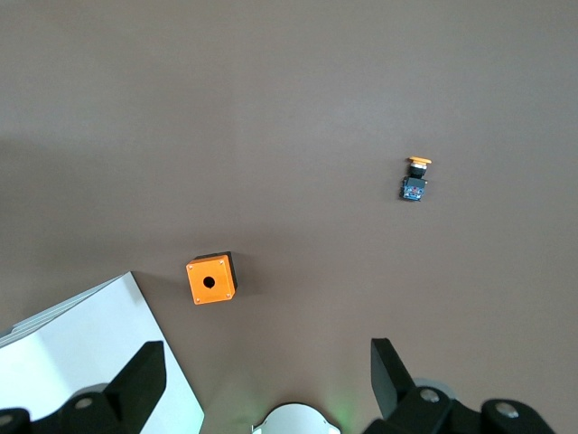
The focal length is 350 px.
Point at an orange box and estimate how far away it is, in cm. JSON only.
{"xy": [211, 271], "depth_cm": 63.4}
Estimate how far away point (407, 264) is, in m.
0.684
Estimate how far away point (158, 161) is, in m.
0.671
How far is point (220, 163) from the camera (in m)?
0.667
